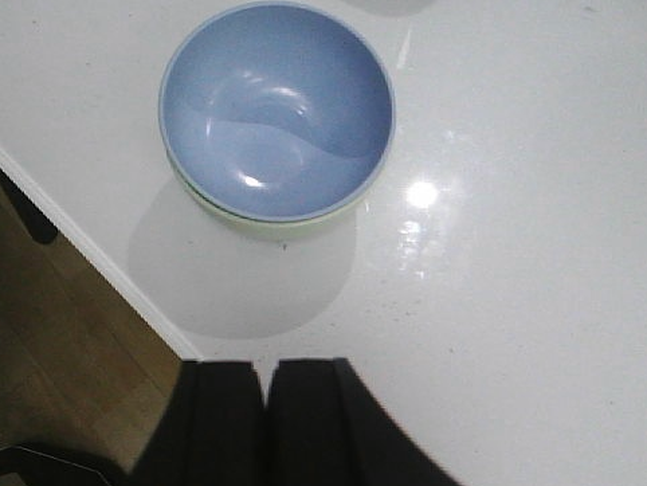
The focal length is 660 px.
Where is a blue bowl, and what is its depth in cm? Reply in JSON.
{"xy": [277, 118], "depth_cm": 43.5}
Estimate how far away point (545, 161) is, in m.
0.442
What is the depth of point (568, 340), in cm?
38.3
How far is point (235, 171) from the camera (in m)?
0.437
